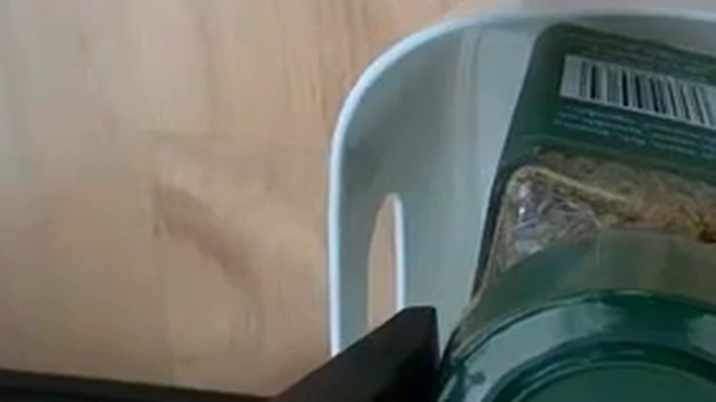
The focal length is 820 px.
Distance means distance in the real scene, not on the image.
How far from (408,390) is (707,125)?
6.3 cm

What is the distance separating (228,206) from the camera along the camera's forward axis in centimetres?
23.0

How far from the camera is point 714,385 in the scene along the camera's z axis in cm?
7.7

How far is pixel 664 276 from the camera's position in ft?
0.264

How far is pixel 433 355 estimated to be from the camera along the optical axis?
10.3cm

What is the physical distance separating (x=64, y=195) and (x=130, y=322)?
0.042m

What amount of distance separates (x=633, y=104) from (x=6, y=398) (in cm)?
21.3

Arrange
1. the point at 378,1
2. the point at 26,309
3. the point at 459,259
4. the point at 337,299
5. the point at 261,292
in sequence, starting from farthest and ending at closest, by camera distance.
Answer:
the point at 26,309 → the point at 261,292 → the point at 459,259 → the point at 378,1 → the point at 337,299

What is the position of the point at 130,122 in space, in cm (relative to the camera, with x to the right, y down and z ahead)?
(-5.6, -2.0, 22.5)

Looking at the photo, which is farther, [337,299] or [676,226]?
[337,299]

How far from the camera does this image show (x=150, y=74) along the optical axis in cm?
21.7

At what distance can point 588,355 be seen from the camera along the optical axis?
0.264ft

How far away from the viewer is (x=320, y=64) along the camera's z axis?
20.5 centimetres

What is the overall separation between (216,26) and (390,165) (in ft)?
0.250

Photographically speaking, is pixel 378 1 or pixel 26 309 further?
pixel 26 309

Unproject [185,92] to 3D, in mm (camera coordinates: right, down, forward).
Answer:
(-41, -27, 217)

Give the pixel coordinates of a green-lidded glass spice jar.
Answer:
(636, 385)

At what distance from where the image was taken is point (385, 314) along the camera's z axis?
0.234 metres
